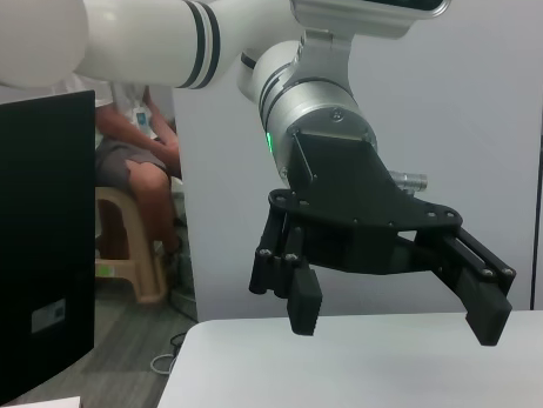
Question: Camera-wise, the point at <306, 374> or the point at <13, 306>, which is closer?
Answer: the point at <306, 374>

Question: Please report the distance between the lens and the point at <248, 235>. [centimeters]
Answer: 81.6 cm

Question: Which object, the point at <369, 390> or the point at <301, 133>, has more distance to the camera?
Answer: the point at <369, 390>

Question: In three-dimensional space, how far apart are the point at <13, 306> and the point at <301, 133>? [centimeters]
Answer: 54.0 cm

Question: Tell me how far into the scene the point at <481, 31> sits, measured from the camera. [centimeters]
Answer: 71.3 cm

Question: Tell me if the point at <450, 332> is beyond 140 cm from the camera. Return a boolean.
Answer: false

Question: What is the direct line distance between the point at <306, 374> and the point at <369, 390>? [centimeters]
Answer: 6.5 cm

